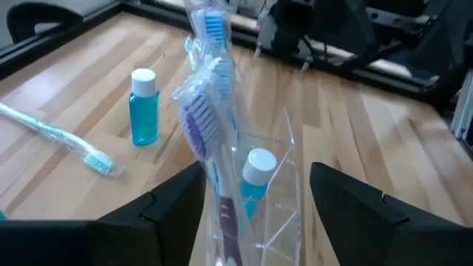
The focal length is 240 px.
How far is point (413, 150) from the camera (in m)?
0.402
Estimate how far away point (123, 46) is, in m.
0.424
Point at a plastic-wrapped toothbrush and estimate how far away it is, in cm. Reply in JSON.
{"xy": [96, 159], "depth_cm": 24.4}
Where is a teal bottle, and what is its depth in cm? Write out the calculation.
Position in the image: (145, 93)
Opposite edges: (129, 107), (158, 107)
Span in pixels = 158 - 129 = 29 px
Actual span ~ 2.9 cm
Depth = focal length * actual span / span in pixels = 240 * 2.9 / 29 = 24.0 cm
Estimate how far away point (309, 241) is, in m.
0.247
